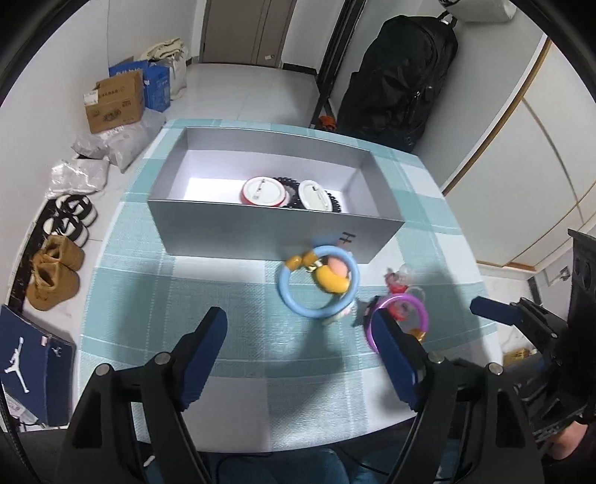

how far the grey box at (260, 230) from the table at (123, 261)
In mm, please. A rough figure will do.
122 mm or so.
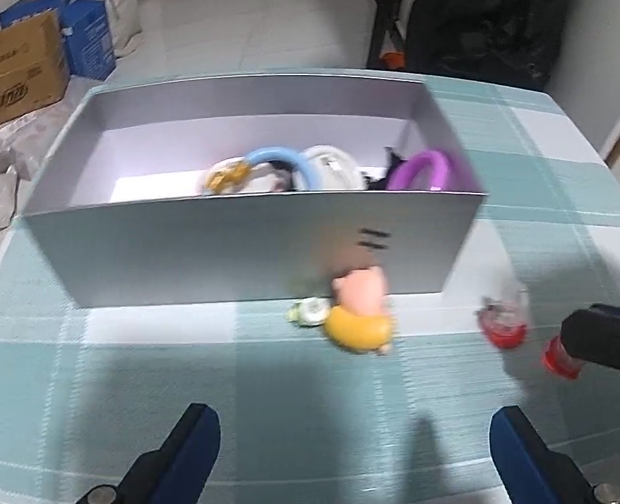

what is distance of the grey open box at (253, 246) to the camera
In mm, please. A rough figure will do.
Close to 156 mm.
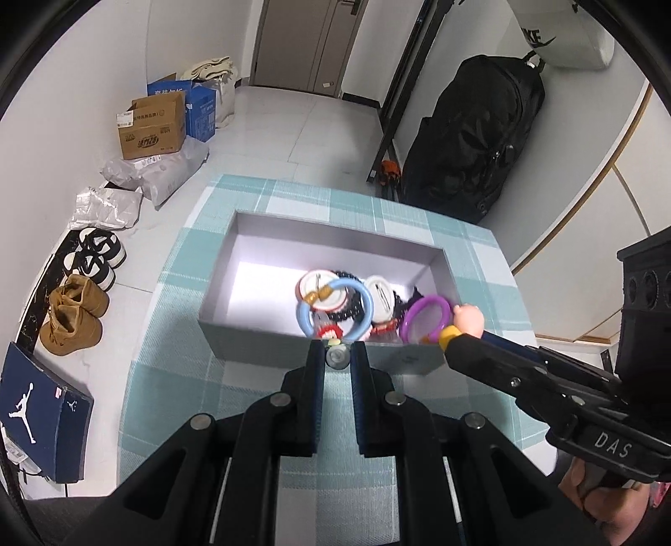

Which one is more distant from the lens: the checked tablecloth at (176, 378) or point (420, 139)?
That's point (420, 139).
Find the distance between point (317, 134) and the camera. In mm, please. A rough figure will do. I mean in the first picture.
323 mm from the camera.
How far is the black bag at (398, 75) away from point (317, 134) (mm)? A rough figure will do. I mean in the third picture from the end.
About 254 mm.
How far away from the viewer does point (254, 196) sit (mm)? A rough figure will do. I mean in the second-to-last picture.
137 mm.
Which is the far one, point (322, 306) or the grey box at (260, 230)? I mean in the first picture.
Point (322, 306) is further.
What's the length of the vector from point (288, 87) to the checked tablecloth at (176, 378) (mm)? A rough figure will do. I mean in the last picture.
Just about 2539 mm.
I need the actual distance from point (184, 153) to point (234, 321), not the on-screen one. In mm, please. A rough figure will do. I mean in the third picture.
Just about 976 mm.
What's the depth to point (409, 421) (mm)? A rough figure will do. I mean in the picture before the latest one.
Point (409, 421) sits about 149 mm away.
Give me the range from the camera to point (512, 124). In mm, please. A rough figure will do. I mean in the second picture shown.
Depth: 303 mm.
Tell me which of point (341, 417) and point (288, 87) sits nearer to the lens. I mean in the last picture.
Point (341, 417) is in front.
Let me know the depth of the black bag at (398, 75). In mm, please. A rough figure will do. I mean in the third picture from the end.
The depth is 330 mm.
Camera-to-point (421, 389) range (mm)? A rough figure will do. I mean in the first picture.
Approximately 61 mm.
